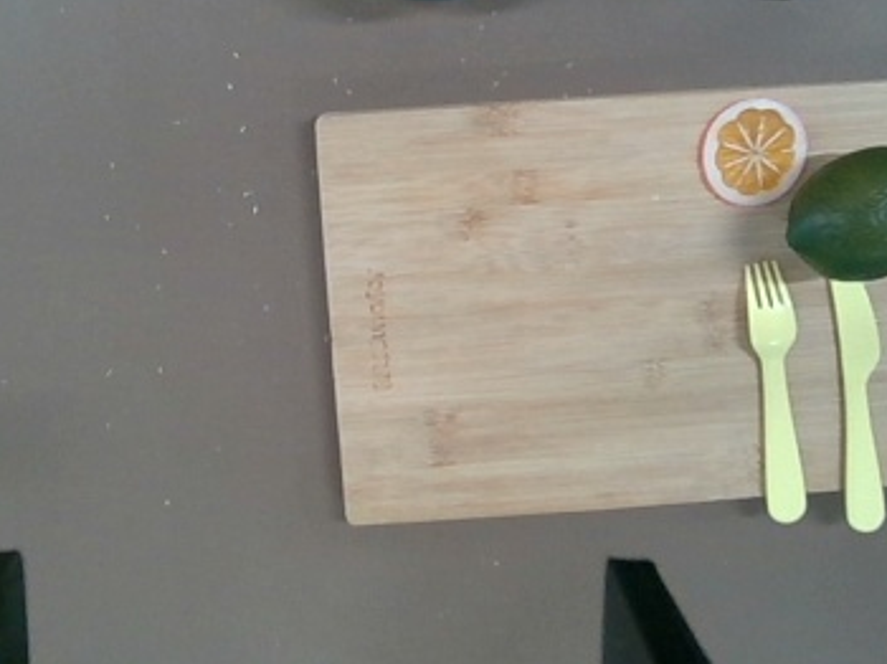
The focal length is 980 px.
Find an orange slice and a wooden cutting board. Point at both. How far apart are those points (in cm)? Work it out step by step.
Orange slice: pixel (751, 155), depth ~ 52.7 cm
Wooden cutting board: pixel (538, 259), depth ~ 54.0 cm
Offset in the image plane ~ 12.6 cm
Depth offset = 54.0 - 52.7 = 1.3 cm
Total distance = sqrt(offset in the image plane**2 + depth offset**2) = sqrt(12.6**2 + 1.3**2) = 12.7 cm
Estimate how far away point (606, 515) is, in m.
0.59
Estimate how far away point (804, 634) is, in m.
0.61
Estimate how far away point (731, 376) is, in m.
0.56
